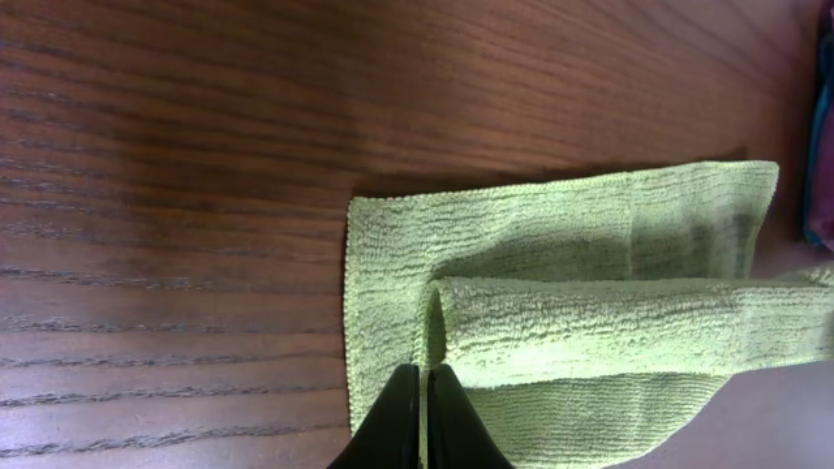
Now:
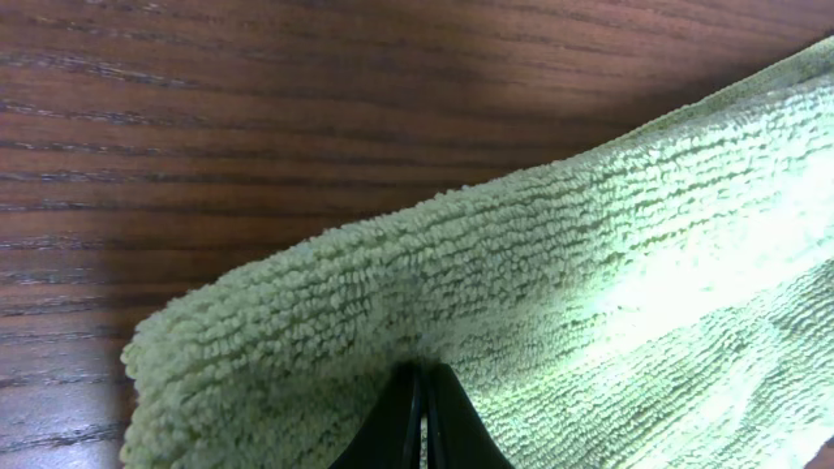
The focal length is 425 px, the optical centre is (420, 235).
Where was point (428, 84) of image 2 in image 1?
[462, 106]
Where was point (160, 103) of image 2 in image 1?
[325, 102]
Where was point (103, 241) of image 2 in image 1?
[288, 178]
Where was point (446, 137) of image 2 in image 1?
[468, 139]
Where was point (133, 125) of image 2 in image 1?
[310, 113]
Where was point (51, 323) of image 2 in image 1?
[259, 222]
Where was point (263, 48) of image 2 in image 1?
[379, 76]
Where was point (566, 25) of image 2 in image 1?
[540, 78]
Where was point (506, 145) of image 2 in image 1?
[499, 148]
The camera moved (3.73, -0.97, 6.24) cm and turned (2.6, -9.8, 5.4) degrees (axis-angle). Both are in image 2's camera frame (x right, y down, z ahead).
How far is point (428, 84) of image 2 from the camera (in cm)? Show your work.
Same point in image 1: (462, 106)
Lens distortion: small
With the camera's turn undone = (462, 106) rotated by (-2.6, 9.8, -5.4) degrees = (524, 116)
Shift in x = 524 − 428 = 96 px
Pixels from centre = 524 − 420 = 104 px
Depth = (focal length × move right − pixels from centre × move ahead) / shift = (425 × 3.73 − 104 × 6.24) / 96 = (1585.25 − 648.96) / 96 = 936.29 / 96 = 9.8 cm
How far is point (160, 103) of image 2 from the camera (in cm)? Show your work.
Same point in image 1: (325, 102)
Lens distortion: small
With the camera's turn undone = (325, 102) rotated by (-2.6, 9.8, -5.4) degrees = (389, 132)
Shift in x = 389 − 160 = 229 px
Pixels from centre = 389 − 420 = -31 px
Depth = (focal length × move right − pixels from centre × move ahead) / shift = (425 × 3.73 − (-31) × 6.24) / 229 = (1585.25 − (-193.44)) / 229 = 1778.69 / 229 = 7.8 cm
